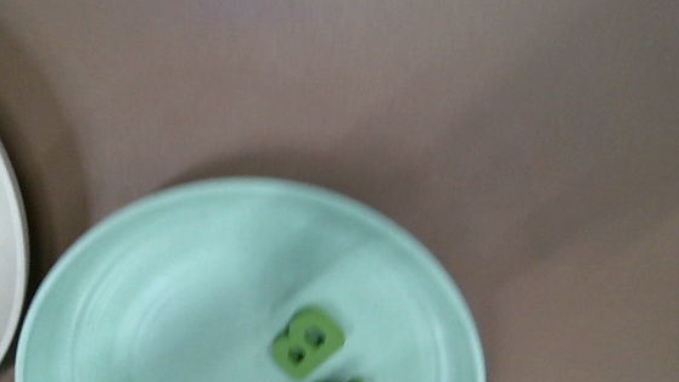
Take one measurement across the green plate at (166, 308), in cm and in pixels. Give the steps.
True span ≈ 19.2 cm
Edges: (18, 351), (481, 351)
Span in the image = 481 - 18 = 463 px
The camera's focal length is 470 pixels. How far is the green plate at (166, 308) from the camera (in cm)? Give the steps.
Distance = focal length · true span / span in the image = 470 · 19.2 / 463 = 19.5 cm
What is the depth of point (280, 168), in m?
0.200
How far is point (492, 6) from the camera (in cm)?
18.3
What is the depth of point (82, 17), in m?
0.183
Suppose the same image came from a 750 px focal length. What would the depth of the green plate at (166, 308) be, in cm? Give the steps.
Distance = focal length · true span / span in the image = 750 · 19.2 / 463 = 31.1 cm
